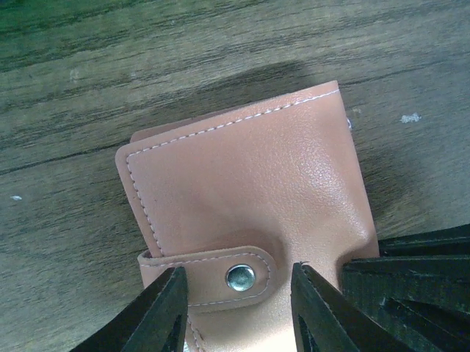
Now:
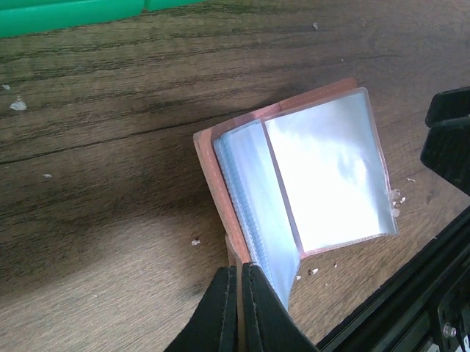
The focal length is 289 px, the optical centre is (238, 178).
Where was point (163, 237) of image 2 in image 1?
hidden
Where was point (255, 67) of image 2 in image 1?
[332, 22]
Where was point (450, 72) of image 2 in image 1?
out of view
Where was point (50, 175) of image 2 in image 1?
[20, 197]
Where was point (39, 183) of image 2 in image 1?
[7, 207]
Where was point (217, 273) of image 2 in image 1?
on the gripper
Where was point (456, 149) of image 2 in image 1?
moved
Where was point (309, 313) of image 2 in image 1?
out of view
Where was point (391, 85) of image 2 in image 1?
out of view
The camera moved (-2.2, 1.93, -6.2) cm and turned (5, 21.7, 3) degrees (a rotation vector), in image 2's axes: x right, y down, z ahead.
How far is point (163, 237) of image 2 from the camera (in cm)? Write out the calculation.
In image 1: hidden, so can't triangulate
Depth ≈ 15.0 cm
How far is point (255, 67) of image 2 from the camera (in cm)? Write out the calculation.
In image 1: (332, 22)
Lens distortion: small
Without the rotation = (332, 22) rotated by (-5, -21.7, -3) degrees = (211, 57)
Disparity in x = 211 - 255 = -44 px
Pixels from centre = 211 - 238 = -27 px
Depth = (focal length · move right - pixels from centre · move ahead) / disparity = (289 · (-2.2) - (-27) · (-6.2)) / (-44) = (-635.8 - 167.4) / (-44) = -803.2 / (-44) = 18.3 cm
